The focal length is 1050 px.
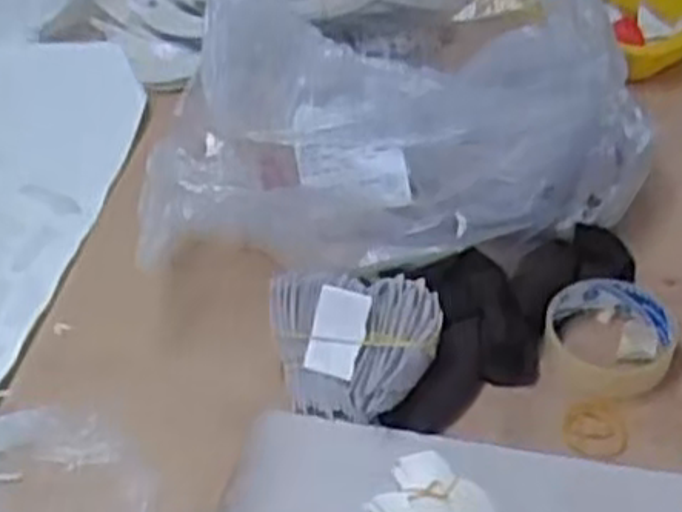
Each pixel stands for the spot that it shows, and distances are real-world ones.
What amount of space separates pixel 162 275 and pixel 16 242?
120 mm

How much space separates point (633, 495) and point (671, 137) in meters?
0.341

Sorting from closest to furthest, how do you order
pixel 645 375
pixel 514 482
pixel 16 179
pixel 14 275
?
pixel 514 482
pixel 645 375
pixel 14 275
pixel 16 179

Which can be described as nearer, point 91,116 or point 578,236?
point 578,236

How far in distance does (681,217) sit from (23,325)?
1.561 ft

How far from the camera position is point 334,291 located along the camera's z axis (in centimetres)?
64.4

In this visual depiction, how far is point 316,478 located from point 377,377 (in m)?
0.072

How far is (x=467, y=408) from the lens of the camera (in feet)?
2.129

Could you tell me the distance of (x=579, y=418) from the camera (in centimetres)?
64.0

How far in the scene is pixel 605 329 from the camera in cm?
70.4

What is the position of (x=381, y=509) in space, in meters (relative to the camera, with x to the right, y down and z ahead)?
(0.020, 0.125, 0.520)

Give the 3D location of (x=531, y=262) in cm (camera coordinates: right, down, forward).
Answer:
(13.2, 0.4, 72.2)

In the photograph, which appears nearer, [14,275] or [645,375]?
[645,375]

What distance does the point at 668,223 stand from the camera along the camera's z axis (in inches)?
30.48

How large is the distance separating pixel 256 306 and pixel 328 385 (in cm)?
14.2

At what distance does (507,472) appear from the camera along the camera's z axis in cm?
58.1

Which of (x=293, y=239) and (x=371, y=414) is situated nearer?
(x=371, y=414)

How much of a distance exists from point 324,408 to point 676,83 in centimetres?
51.4

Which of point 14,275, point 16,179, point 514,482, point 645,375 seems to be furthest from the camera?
point 16,179

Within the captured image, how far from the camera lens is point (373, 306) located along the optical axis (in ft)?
2.098

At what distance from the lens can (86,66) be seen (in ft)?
3.069

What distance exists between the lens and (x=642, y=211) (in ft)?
2.503

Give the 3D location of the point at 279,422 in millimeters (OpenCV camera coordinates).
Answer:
(-36, 99, 628)
